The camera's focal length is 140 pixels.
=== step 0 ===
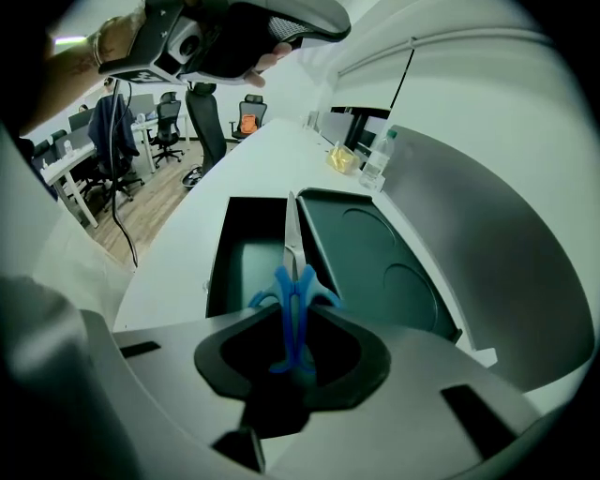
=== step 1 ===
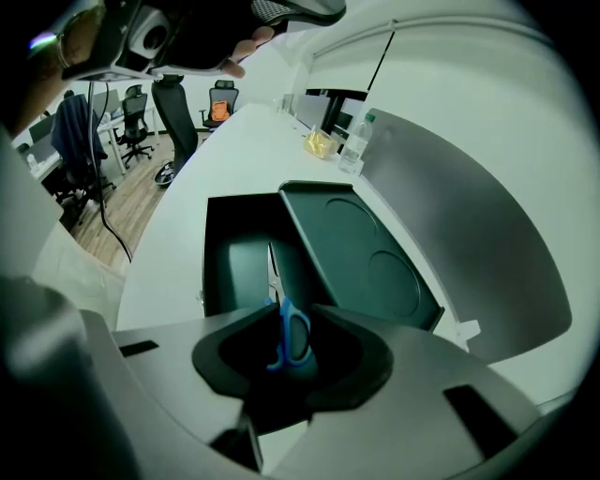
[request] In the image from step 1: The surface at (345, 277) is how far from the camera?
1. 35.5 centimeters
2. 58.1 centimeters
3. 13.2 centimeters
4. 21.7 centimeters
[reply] 3.
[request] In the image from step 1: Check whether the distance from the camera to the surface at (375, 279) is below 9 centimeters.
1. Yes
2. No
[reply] 2.
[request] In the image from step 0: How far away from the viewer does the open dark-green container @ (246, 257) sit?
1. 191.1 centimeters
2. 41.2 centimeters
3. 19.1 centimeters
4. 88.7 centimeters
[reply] 3.
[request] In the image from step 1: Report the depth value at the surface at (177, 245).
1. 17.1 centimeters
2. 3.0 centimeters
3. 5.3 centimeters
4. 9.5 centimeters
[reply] 1.
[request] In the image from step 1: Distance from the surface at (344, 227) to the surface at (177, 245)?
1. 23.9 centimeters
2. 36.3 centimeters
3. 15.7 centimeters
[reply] 1.
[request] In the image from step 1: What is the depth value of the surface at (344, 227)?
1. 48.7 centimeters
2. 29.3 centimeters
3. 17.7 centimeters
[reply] 3.
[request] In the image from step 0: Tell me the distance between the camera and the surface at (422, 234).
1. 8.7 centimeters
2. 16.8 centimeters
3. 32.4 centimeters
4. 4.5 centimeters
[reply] 3.
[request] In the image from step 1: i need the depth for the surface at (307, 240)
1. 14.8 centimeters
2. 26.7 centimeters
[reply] 1.
